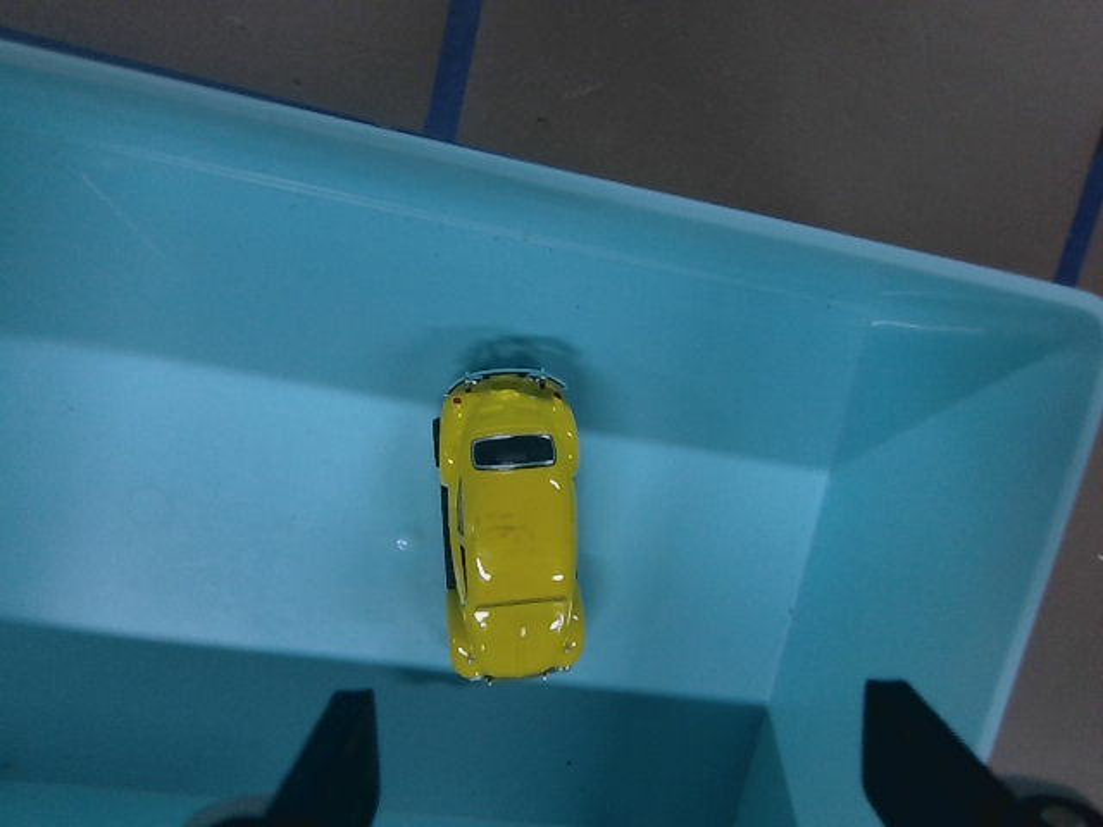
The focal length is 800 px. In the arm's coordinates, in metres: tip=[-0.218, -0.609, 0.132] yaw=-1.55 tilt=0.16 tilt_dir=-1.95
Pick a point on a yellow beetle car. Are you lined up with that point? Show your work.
Yellow beetle car: at (504, 431)
Spot straight below the gripper: (550, 556)
Error right in the image ≈ -0.013 m
Error up in the image ≈ 0.040 m
Image right, in the arm's axes = (cos(yaw), sin(yaw)) = (cos(-1.55), sin(-1.55)) = (0.021, -1.000)
Image up, in the arm's axes = (-sin(yaw), cos(yaw)) = (1.000, 0.021)
Move = error right × image right + error up × image up = -0.013 × (0.021, -1.000) + 0.040 × (1.000, 0.021) = (0.040, 0.014) m
Goal = tip + move = (-0.218, -0.609) + (0.040, 0.014) = (-0.178, -0.595) m
Distance to move = √(0.040² + 0.014²) = 0.042 m
Lined up (within 0.02 m)? 0.042 ≥ 0.02, so no
